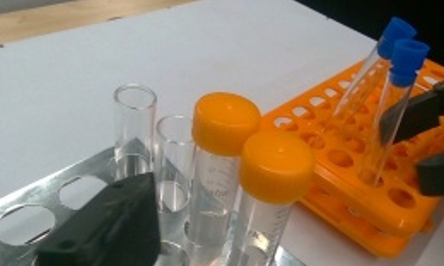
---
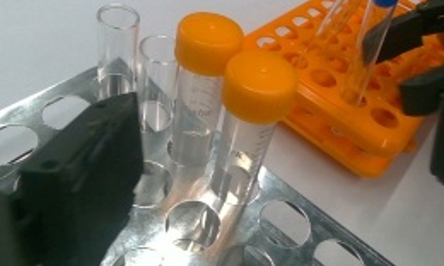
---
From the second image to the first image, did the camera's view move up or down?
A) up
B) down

A

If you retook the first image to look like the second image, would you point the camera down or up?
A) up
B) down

B

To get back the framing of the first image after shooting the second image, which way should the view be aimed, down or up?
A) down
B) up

B

